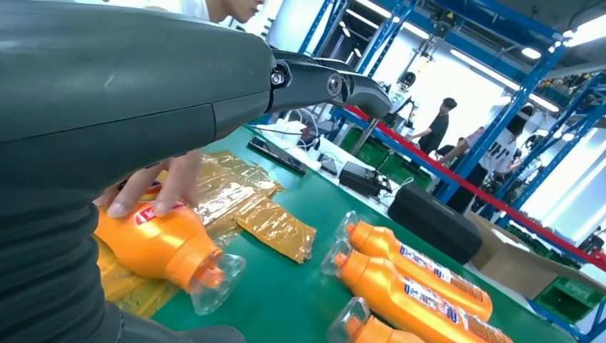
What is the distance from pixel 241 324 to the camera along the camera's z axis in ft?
1.008

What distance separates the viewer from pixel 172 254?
27.3 centimetres

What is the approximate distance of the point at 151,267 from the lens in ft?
0.903
